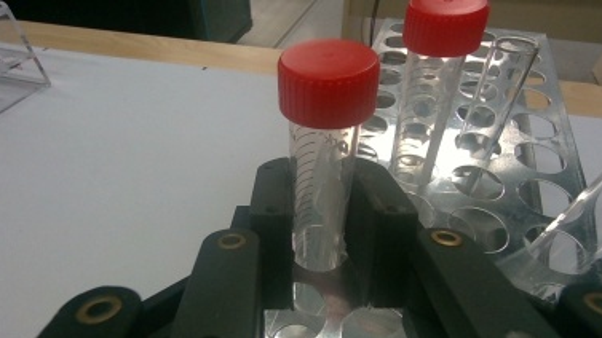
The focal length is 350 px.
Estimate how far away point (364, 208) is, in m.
0.08
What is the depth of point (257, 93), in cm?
31.5
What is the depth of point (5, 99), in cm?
31.0
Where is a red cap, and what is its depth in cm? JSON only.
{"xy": [328, 67], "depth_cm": 6.2}
